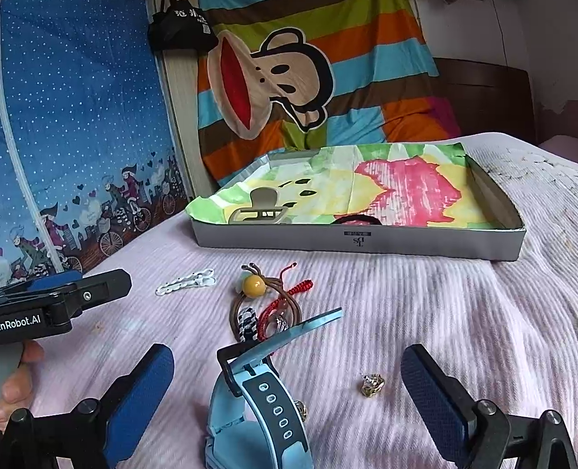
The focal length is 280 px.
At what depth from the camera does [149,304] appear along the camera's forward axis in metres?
0.218

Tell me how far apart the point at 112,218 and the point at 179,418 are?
929mm

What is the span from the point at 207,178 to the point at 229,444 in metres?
1.504

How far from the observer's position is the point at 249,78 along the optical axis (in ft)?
4.329

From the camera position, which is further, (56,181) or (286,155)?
(56,181)

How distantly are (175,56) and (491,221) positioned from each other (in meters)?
1.524

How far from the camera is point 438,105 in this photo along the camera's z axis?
1.200 m

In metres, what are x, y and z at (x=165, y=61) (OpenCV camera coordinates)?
(-0.603, -0.890, 1.113)

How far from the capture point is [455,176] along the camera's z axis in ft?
1.164

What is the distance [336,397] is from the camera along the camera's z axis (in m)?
0.138

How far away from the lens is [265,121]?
1294 mm

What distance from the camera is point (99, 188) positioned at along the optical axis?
79.7cm

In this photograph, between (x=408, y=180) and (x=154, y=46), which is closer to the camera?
(x=408, y=180)

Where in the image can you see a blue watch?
(260, 435)

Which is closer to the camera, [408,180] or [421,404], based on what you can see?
[421,404]

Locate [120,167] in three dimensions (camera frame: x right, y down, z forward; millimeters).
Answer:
(-616, -267, 882)

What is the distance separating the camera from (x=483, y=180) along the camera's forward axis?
12.17 inches

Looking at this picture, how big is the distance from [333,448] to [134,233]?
1.046 m
